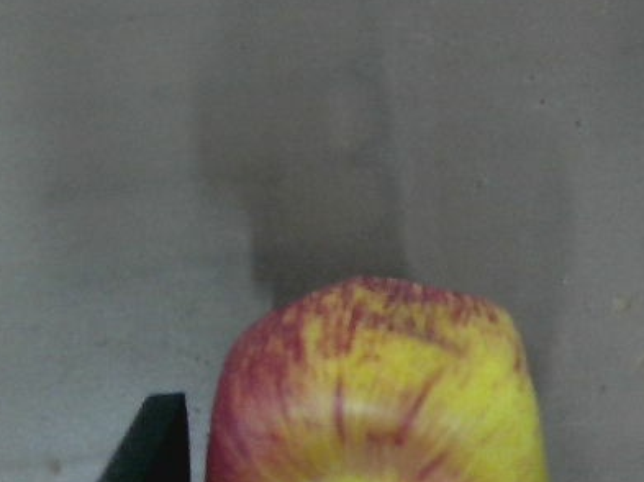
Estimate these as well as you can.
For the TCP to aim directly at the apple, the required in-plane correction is 0.9 cm left and 2.4 cm up.
